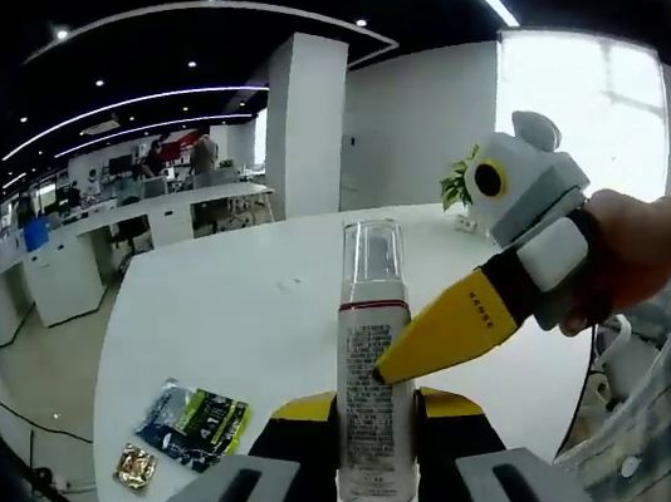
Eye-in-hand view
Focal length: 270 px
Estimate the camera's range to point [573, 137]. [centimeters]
142.1 cm
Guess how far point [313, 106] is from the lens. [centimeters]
257.6 cm
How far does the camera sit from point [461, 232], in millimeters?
1018 mm
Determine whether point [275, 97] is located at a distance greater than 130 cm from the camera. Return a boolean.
True
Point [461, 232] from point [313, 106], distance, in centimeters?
230.3 cm
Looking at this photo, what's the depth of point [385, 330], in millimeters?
95 mm
